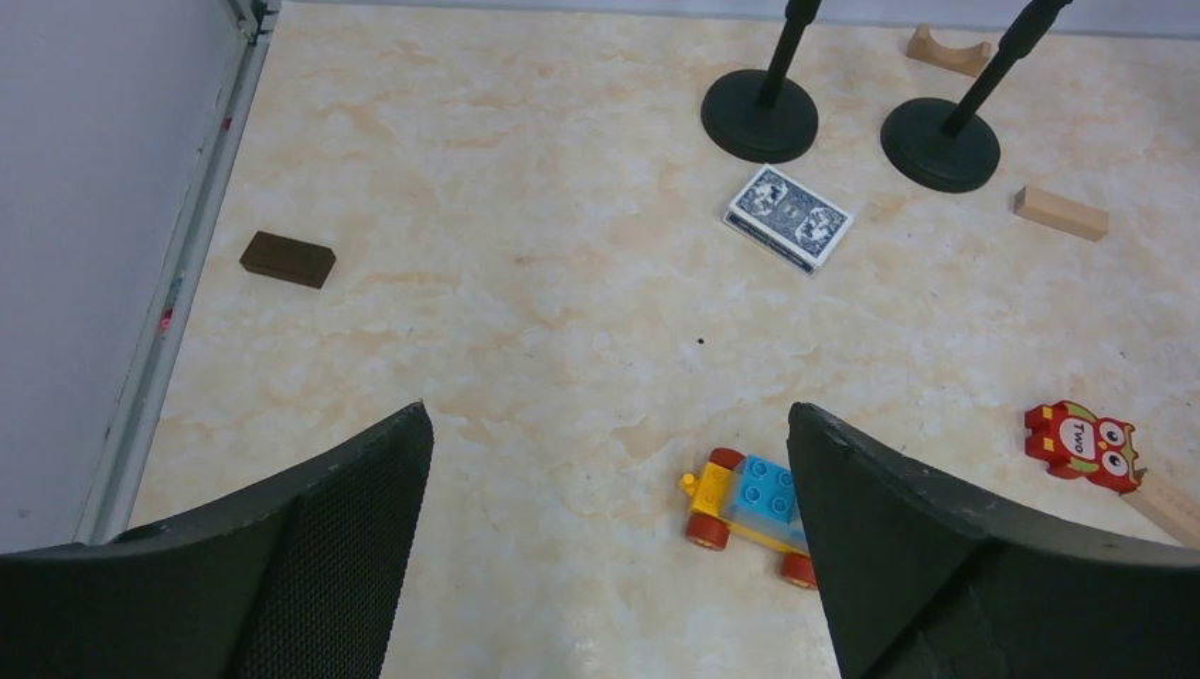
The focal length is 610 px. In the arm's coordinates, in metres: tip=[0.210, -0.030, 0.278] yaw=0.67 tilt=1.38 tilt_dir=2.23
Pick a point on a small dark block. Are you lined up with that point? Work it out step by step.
Small dark block: at (287, 258)
Spot straight below the gripper: (577, 577)
Offset right in the image ≈ -0.222 m
Offset up in the image ≈ 0.217 m
Image right, in the arm's axes = (cos(yaw), sin(yaw)) = (cos(0.67), sin(0.67)) = (0.784, 0.621)
Image up, in the arm's axes = (-sin(yaw), cos(yaw)) = (-0.621, 0.784)
Move = offset right × image right + offset up × image up = -0.222 × (0.784, 0.621) + 0.217 × (-0.621, 0.784) = (-0.309, 0.032) m
Target = tip + move = (0.210, -0.030) + (-0.309, 0.032) = (-0.099, 0.002) m
Length of the move = √((-0.309)² + 0.032²) = 0.311 m
Lined up (within 0.02 m)? 0.311 ≥ 0.02, so no
